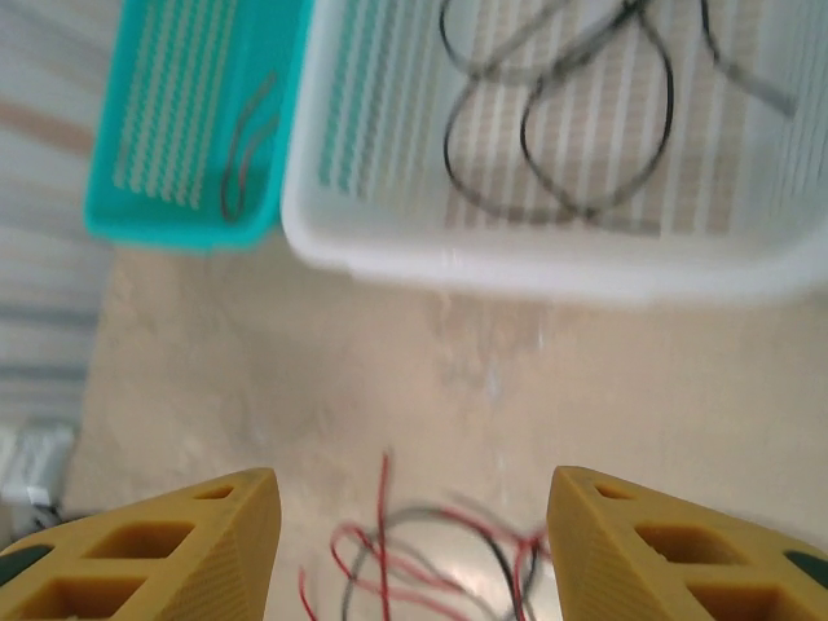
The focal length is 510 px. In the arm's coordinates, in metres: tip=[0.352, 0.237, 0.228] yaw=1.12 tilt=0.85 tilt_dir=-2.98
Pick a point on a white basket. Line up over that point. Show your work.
White basket: at (729, 225)
Spot straight below the gripper: (639, 436)
Offset right in the picture ≈ 0.052 m
Offset up in the picture ≈ 0.104 m
Picture right, in the arm's axes = (cos(yaw), sin(yaw)) = (cos(1.12), sin(1.12)) = (0.436, 0.900)
Picture up, in the arm's axes = (-sin(yaw), cos(yaw)) = (-0.900, 0.436)
Move = offset right × picture right + offset up × picture up = 0.052 × (0.436, 0.900) + 0.104 × (-0.900, 0.436) = (-0.071, 0.092) m
Target = tip + move = (0.352, 0.237) + (-0.071, 0.092) = (0.281, 0.329) m
Distance to move = √((-0.071)² + 0.092²) = 0.116 m
Lined up to begin with (within 0.02 m)? 0.116 ≥ 0.02, so no
